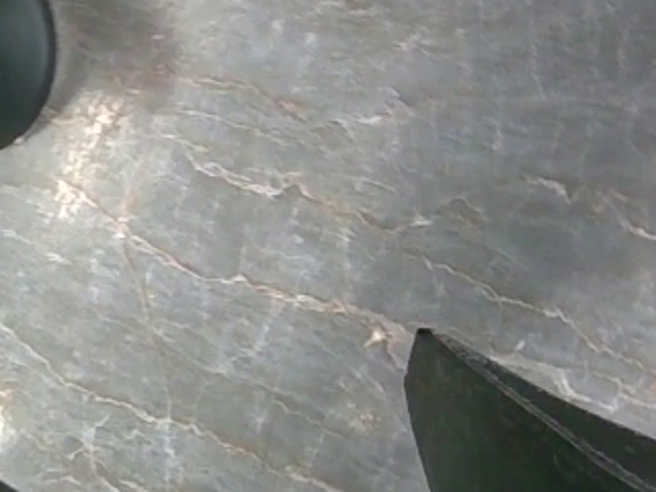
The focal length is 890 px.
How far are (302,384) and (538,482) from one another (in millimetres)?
237

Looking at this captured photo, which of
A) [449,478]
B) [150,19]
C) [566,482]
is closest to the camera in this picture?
[566,482]

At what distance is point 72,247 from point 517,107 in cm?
17.2

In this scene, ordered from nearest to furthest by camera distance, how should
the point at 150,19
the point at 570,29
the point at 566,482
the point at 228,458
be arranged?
the point at 566,482 → the point at 570,29 → the point at 150,19 → the point at 228,458

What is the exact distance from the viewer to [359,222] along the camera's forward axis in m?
0.317

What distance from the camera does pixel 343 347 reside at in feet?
1.087

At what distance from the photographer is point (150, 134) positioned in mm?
322

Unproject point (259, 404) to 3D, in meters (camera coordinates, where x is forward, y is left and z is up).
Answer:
(0.344, 0.028, -0.062)

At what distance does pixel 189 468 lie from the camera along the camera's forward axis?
35.8 centimetres

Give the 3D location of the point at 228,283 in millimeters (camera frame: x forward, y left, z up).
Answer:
(333, 38, -14)

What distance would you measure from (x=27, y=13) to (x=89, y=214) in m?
0.079

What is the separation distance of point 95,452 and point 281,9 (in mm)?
198

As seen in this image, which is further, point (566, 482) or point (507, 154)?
point (507, 154)

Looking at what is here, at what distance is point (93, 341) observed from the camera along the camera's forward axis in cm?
35.1

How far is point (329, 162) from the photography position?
31.4cm

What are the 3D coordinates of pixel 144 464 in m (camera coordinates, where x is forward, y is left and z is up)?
(0.362, 0.077, -0.092)

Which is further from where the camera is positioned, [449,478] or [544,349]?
[544,349]

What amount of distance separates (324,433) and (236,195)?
9.7cm

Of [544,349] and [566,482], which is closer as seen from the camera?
[566,482]

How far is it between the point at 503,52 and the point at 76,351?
198 mm

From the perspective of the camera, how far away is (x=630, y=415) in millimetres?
319

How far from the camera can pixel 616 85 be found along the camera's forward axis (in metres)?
0.291

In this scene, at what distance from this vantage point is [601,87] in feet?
0.957
